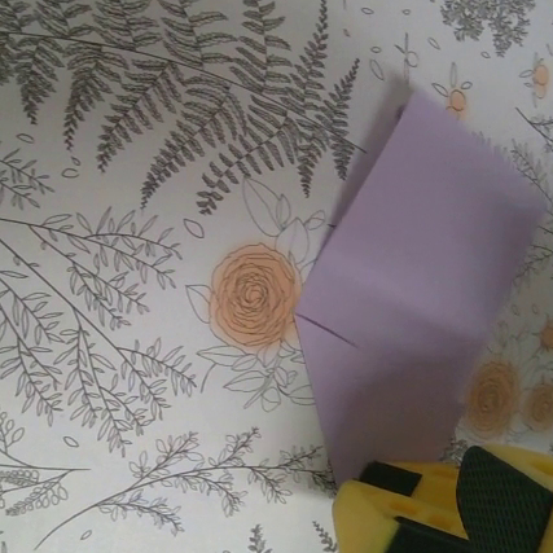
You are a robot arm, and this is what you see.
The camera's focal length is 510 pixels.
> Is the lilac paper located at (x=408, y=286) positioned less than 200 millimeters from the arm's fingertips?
Yes.
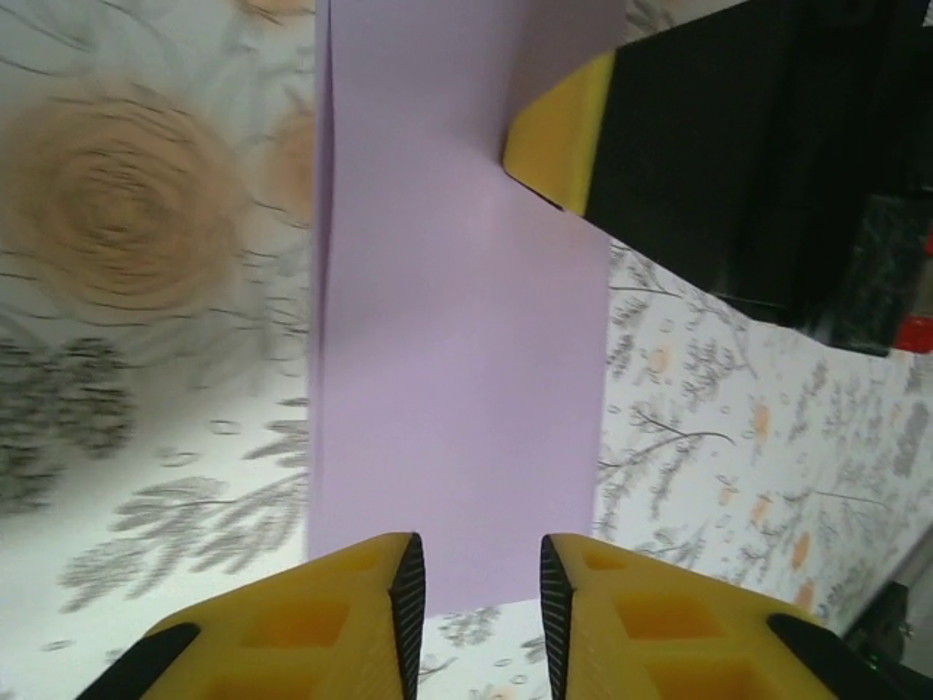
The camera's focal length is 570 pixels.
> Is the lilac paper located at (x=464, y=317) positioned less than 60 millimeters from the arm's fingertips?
No.
